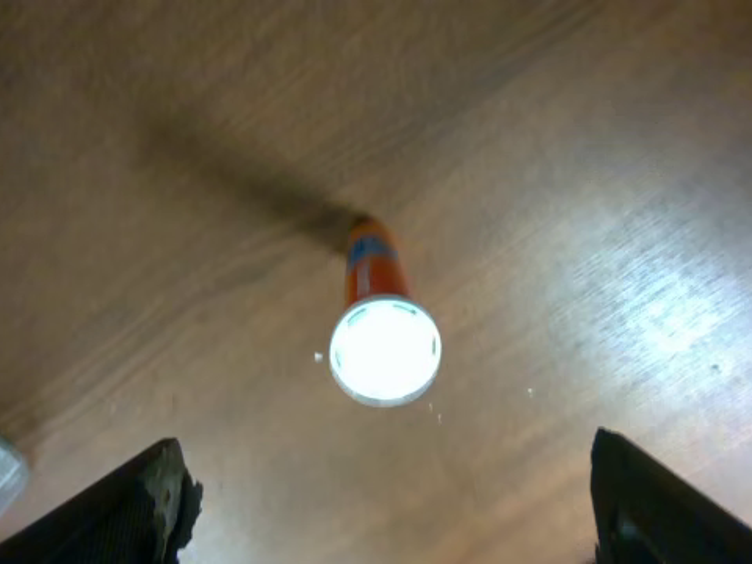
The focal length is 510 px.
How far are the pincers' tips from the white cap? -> Measured from the fingertips, the white cap is 6.2 centimetres away.
